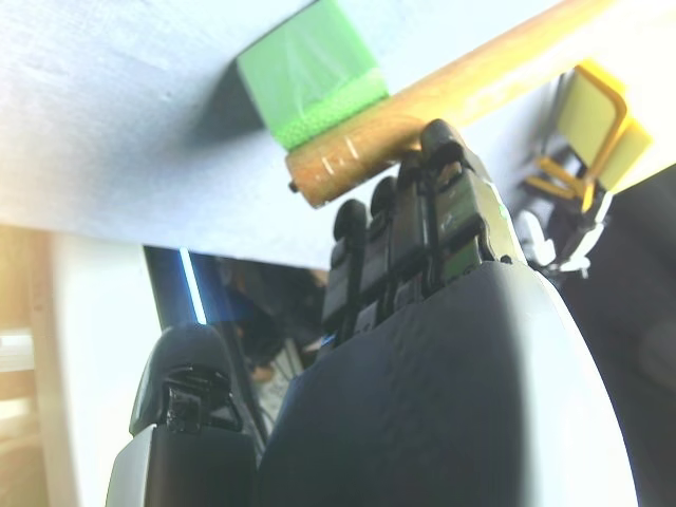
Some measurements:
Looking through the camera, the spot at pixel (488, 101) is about 145 mm away.
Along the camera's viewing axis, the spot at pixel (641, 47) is 285 mm out.
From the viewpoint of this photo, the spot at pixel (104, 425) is 425 mm away.
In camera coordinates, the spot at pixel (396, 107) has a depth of 145 mm.
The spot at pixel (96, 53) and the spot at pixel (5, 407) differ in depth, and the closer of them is the spot at pixel (96, 53).
